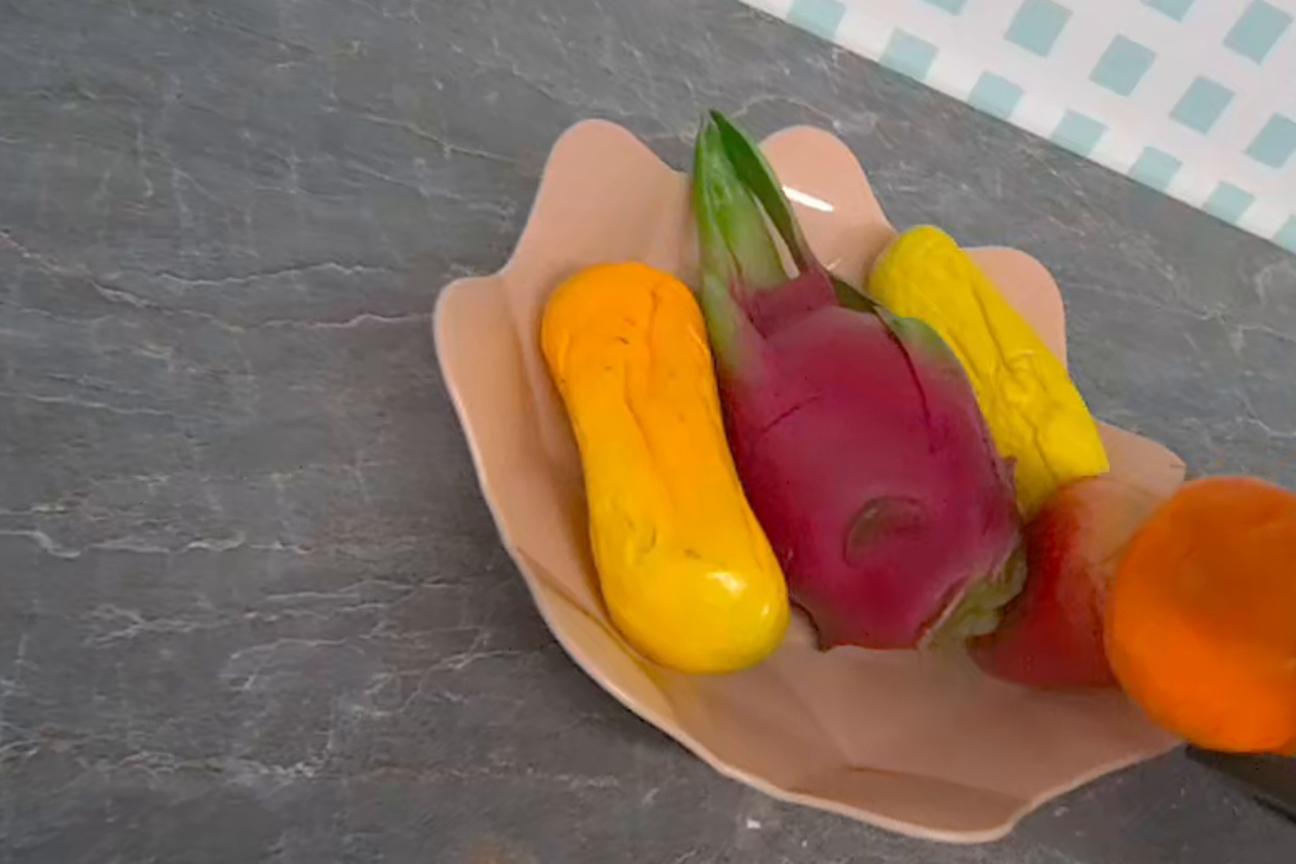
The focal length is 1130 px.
Q: 60 millimetres of clearance, enough for the yellow oblong fruit at (686, 565)? (Y/N)
A: Y
Q: Estimate the actual length of the yellow oblong fruit at (686, 565).
A: Somewhere around 115 millimetres.
Q: If I drew a straight line from the orange at (1236, 614) to the yellow oblong fruit at (686, 565), how long would it be?
A: Around 133 millimetres, point to point.
